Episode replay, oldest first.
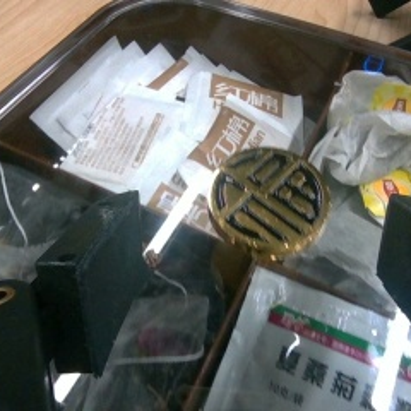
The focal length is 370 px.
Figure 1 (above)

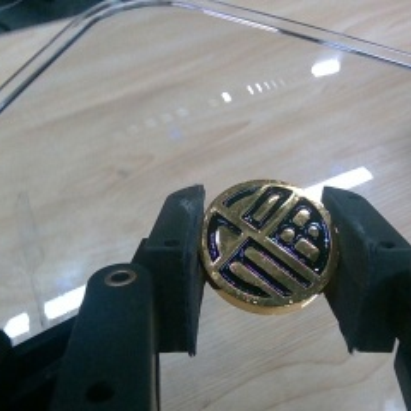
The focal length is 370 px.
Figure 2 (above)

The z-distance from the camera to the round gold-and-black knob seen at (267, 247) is 8.7 cm.
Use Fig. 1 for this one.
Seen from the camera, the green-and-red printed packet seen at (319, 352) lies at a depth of 11.6 cm.
